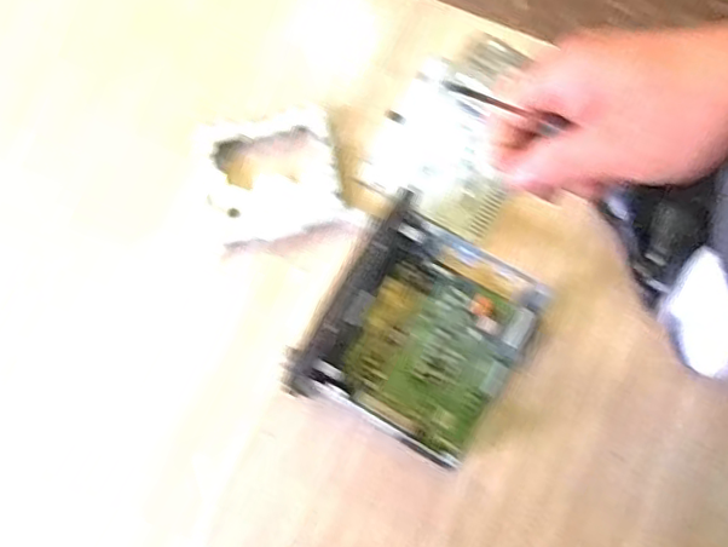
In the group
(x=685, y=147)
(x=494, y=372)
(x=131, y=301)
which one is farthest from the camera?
(x=131, y=301)

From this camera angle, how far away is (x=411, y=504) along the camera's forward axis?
67.6cm

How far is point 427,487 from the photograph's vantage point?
68.0cm

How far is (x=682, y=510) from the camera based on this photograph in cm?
67.9

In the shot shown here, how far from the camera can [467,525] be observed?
2.194ft

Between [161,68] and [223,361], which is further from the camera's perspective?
[161,68]

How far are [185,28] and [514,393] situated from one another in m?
0.564

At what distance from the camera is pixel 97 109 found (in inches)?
33.36

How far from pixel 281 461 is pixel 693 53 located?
540 millimetres

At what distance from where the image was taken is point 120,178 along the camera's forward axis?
842 millimetres

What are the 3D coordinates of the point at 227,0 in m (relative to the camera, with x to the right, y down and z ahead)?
(-0.161, -0.323, 0.836)

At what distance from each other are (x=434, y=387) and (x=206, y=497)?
0.815 feet

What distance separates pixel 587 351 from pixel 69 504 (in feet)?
1.804

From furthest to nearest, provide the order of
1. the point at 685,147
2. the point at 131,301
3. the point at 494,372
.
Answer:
the point at 131,301 > the point at 494,372 > the point at 685,147

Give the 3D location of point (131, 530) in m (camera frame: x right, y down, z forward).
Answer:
(-0.229, 0.253, 0.696)

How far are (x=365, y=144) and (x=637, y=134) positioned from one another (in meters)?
0.516

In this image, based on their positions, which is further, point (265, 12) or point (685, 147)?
point (265, 12)

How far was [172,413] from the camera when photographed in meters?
0.735

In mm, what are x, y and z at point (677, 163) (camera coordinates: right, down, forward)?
(131, -46, 296)

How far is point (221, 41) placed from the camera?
83.9 centimetres

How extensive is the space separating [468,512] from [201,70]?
22.71 inches

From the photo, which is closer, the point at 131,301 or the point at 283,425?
the point at 283,425

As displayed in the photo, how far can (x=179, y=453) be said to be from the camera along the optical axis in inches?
28.20
